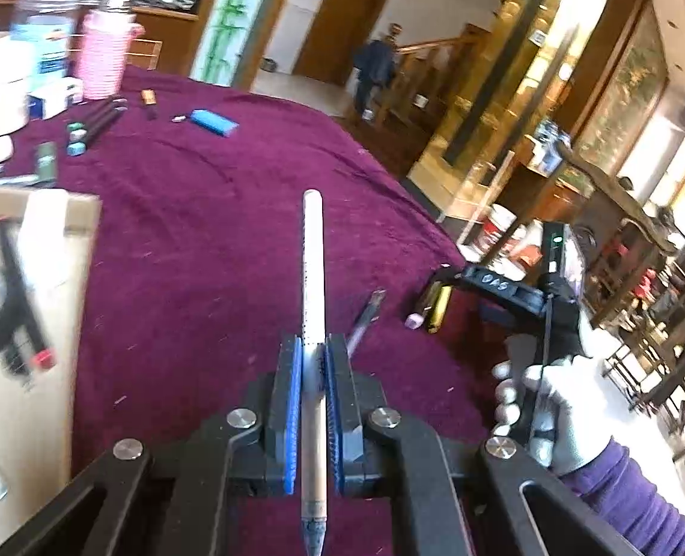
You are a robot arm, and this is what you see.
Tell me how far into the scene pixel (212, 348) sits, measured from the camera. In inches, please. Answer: 9.9 inches.
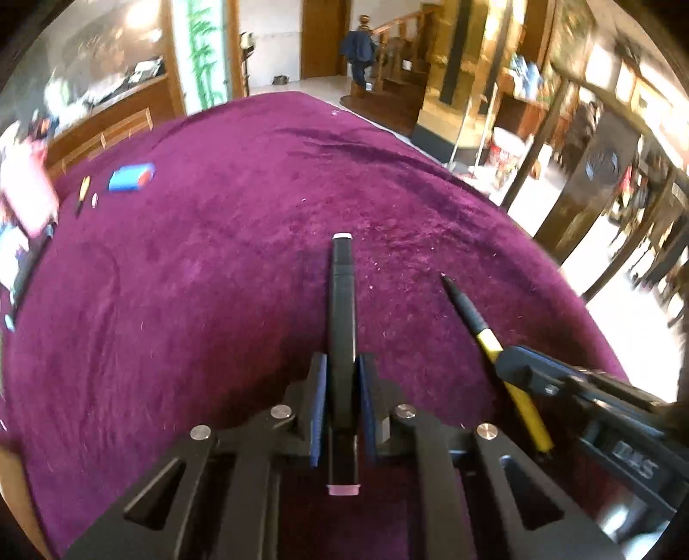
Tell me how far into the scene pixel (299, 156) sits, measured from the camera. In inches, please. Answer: 10.1 inches.
